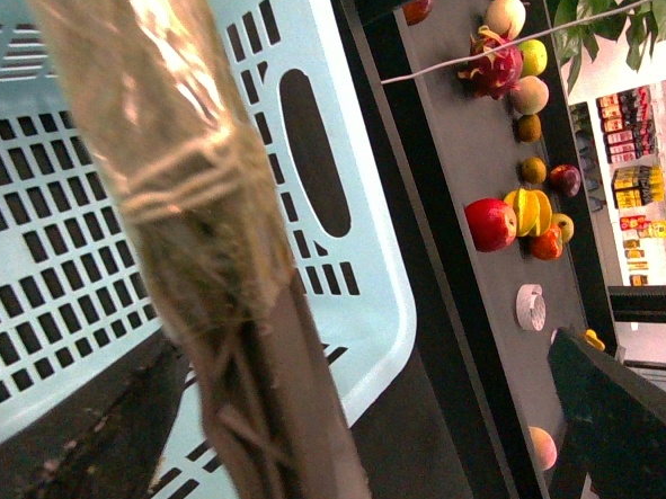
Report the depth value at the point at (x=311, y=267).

The z-distance from the camera to the point at (x=311, y=267) is 332 millimetres.

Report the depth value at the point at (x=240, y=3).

The z-distance from the camera to the point at (x=240, y=3) is 269 millimetres.

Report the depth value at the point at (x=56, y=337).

The z-distance from the camera to the point at (x=56, y=337) is 301 millimetres.

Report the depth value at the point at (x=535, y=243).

The z-distance from the camera to the point at (x=535, y=243) is 1035 millimetres.

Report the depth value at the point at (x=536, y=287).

The z-distance from the camera to the point at (x=536, y=287) is 1018 millimetres.

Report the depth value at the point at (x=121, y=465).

The z-distance from the camera to the point at (x=121, y=465) is 72 millimetres.

